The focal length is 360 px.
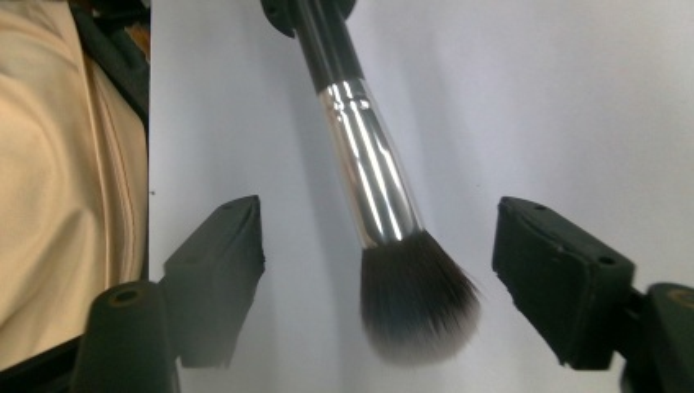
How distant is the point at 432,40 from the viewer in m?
0.183

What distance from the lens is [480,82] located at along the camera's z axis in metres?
0.178

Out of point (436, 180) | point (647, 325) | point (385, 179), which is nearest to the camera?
point (647, 325)

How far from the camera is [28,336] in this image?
0.212 meters

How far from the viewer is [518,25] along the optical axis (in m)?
0.180

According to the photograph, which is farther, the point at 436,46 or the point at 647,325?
the point at 436,46

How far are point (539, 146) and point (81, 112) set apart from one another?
28.1 centimetres

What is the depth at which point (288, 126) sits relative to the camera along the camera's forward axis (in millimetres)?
185

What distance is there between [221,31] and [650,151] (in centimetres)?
22.6

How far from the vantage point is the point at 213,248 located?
73 mm

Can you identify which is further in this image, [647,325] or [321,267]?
[321,267]

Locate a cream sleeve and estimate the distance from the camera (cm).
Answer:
(56, 179), 21.4 cm

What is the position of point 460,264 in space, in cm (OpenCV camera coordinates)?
(5.5, 3.3, 17.0)

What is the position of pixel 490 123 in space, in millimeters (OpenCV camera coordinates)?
(71, -36, 176)

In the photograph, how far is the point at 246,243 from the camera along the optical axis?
0.085 m

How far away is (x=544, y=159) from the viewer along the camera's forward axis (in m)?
0.172

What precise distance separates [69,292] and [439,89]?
0.813 ft

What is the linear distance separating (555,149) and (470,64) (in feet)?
0.194
